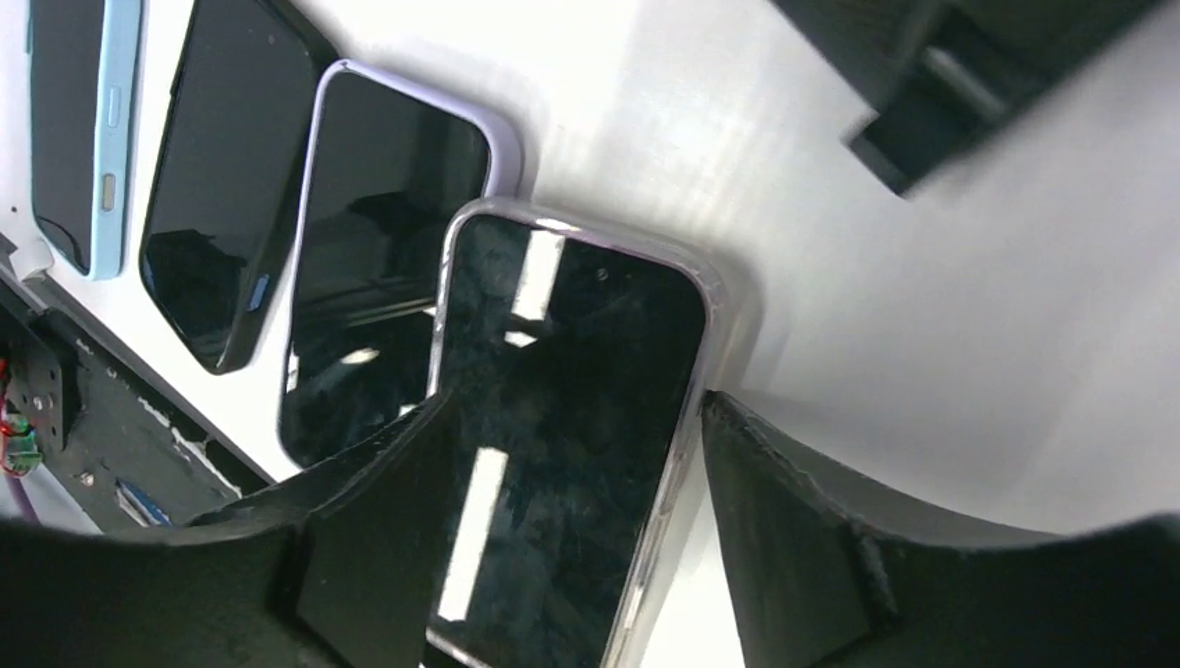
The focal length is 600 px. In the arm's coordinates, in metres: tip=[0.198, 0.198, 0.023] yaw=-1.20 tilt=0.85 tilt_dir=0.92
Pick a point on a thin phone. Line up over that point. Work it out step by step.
Thin phone: pixel (571, 348)
Spot straight below the gripper: (583, 401)
Offset right in the picture ~ -0.003 m
Offset up in the picture ~ 0.013 m
Picture right, in the arm's axes = (cos(yaw), sin(yaw)) = (cos(-1.20), sin(-1.20)) = (0.362, -0.932)
Picture up, in the arm's axes = (-sin(yaw), cos(yaw)) = (0.932, 0.362)
Move = offset right * picture right + offset up * picture up = -0.003 * (0.362, -0.932) + 0.013 * (0.932, 0.362) = (0.011, 0.008) m
New position = tip + move = (0.198, 0.198) + (0.011, 0.008) = (0.209, 0.206) m
Distance to move = sqrt(0.011**2 + 0.008**2) = 0.014 m
Lined up to begin with (within 0.02 m)? 0.014 < 0.02, so yes
